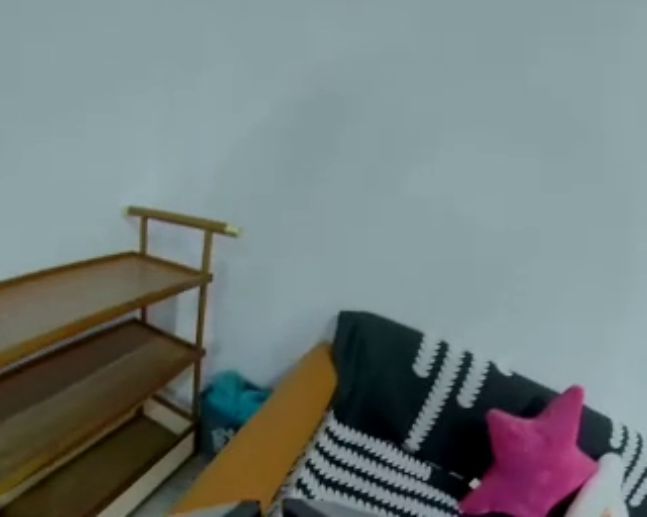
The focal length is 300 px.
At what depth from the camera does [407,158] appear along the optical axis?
2.405 feet

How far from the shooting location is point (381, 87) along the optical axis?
72.5 cm

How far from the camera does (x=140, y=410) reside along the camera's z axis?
0.893 m

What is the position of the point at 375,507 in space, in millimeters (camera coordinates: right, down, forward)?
(123, 488, 477)

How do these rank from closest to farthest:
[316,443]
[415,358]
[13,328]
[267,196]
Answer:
[13,328] < [316,443] < [415,358] < [267,196]

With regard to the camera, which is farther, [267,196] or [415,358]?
[267,196]

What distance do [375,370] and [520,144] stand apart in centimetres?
62.1

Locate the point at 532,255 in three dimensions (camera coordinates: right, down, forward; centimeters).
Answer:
(48.2, -3.0, 66.8)

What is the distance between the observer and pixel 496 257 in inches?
27.31

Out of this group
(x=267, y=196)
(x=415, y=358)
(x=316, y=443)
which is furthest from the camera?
(x=267, y=196)

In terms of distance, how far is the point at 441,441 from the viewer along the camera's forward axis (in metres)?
0.646

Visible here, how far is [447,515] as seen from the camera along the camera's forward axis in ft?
1.603

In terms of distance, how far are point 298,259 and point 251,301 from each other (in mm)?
199

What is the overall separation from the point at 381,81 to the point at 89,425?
984 millimetres

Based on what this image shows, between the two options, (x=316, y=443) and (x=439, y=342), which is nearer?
(x=316, y=443)

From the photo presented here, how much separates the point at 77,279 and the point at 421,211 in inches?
31.44

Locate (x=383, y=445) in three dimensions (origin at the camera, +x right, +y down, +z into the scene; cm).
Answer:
(16.3, 45.0, 65.6)

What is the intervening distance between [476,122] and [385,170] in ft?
0.765

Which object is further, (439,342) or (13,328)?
(439,342)

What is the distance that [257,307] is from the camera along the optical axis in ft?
2.916

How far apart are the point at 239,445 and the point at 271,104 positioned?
81.1 centimetres

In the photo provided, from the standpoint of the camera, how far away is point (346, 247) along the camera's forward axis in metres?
0.793

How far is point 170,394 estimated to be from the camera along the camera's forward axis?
87.7cm
